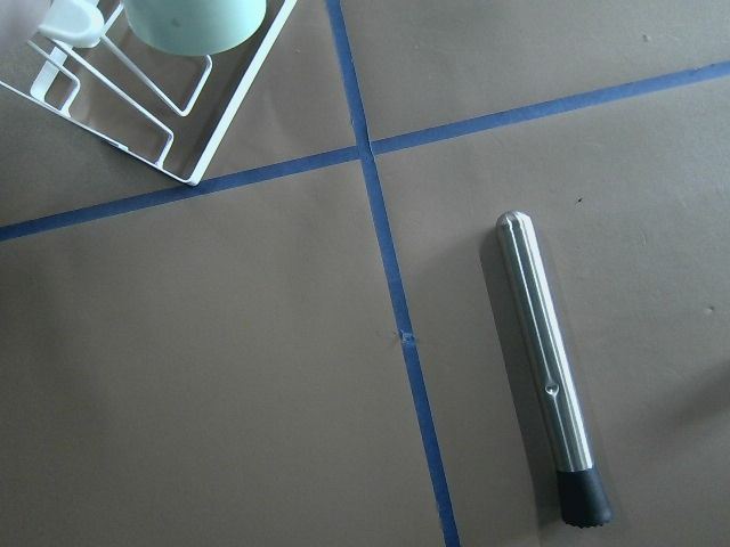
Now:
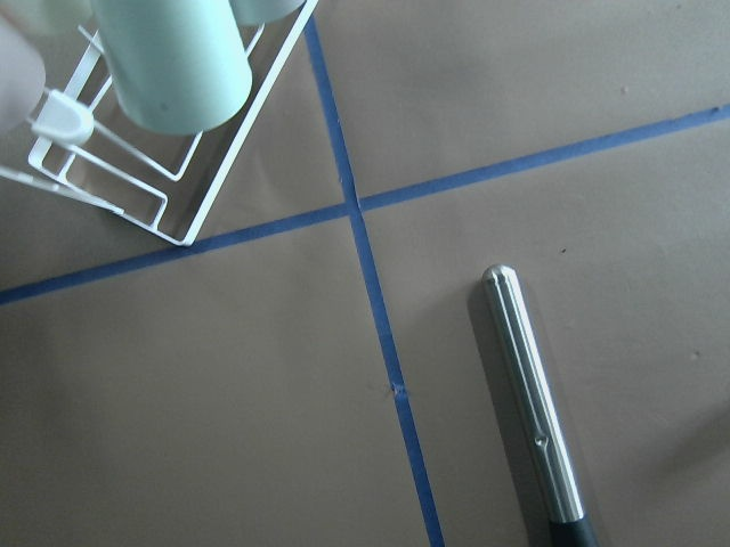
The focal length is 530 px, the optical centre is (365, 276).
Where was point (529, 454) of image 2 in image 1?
[539, 403]
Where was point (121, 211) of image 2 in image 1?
[126, 147]
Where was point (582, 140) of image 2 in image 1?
[602, 87]
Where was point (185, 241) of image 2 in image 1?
[191, 179]
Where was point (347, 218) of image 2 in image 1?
[358, 161]
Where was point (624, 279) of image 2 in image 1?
[640, 231]
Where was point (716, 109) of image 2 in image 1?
out of view
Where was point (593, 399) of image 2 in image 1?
[604, 351]
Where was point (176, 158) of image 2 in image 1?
[184, 93]
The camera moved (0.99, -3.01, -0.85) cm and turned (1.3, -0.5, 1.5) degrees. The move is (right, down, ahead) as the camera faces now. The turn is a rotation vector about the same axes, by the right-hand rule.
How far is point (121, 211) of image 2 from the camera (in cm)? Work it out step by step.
Match in image 1: (126, 147)
Lens distortion: small
Corrected for the turn = (126, 147) rotated by (-1.3, 0.5, -1.5) degrees = (130, 166)
Disparity in y = 166 - 211 = -45 px
Pixels from centre = 166 - 276 = -110 px
Depth = (focal length * move down - pixels from centre * move ahead) / disparity = (530 * (-3.01) - (-110) * (-0.85)) / (-45) = (-1595.3 - 93.5) / (-45) = -1688.8 / (-45) = 37.5 cm
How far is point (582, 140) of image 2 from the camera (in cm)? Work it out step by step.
Match in image 1: (602, 87)
Lens distortion: small
Corrected for the turn = (602, 87) rotated by (-1.3, 0.5, -1.5) degrees = (601, 94)
Disparity in y = 94 - 140 = -46 px
Pixels from centre = 94 - 276 = -182 px
Depth = (focal length * move down - pixels from centre * move ahead) / disparity = (530 * (-3.01) - (-182) * (-0.85)) / (-46) = (-1595.3 - 154.7) / (-46) = -1750 / (-46) = 38.0 cm
